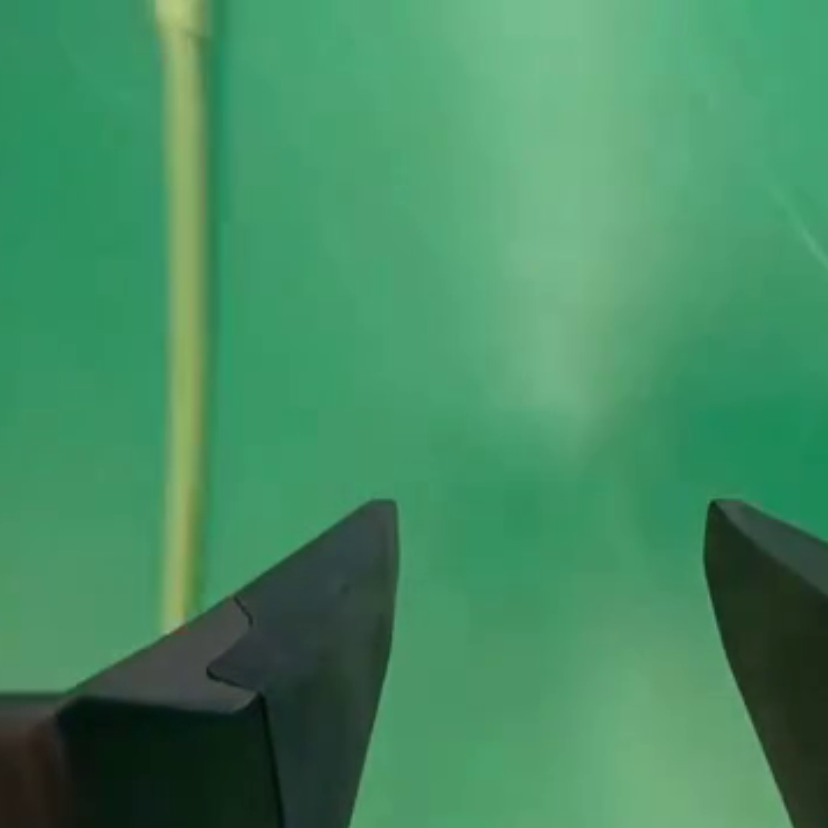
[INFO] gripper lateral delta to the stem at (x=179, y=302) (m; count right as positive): -0.085
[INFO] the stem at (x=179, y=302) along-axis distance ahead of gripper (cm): 7.6
